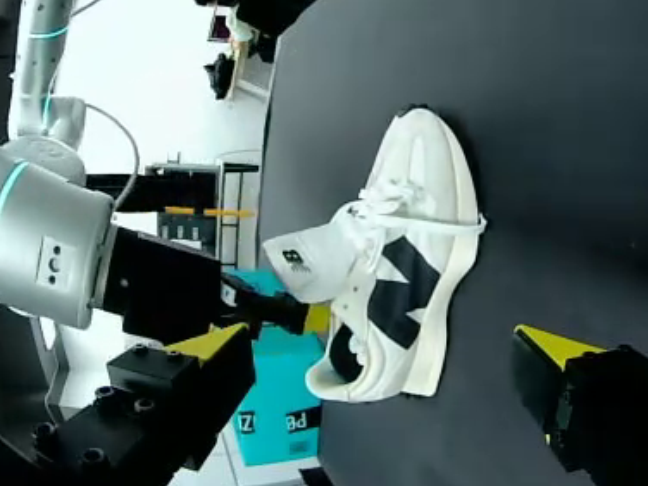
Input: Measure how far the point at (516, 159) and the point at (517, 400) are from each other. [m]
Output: I get 0.196 m.
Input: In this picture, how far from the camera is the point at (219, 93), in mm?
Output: I'd say 2789 mm.
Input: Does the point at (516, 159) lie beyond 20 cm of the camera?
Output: Yes
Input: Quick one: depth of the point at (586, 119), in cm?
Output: The point at (586, 119) sits about 18.5 cm away.
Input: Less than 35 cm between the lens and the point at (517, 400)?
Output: Yes
